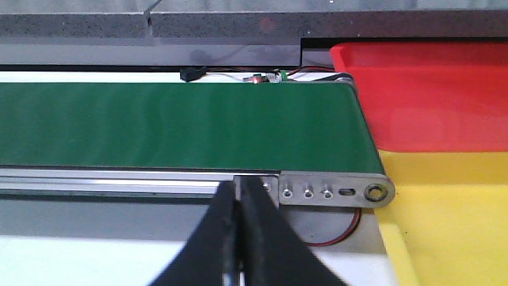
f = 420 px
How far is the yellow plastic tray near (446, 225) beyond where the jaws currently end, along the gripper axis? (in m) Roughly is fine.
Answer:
approx. 0.19 m
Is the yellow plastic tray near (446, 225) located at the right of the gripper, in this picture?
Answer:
yes
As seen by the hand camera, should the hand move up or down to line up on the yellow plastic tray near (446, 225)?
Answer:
down
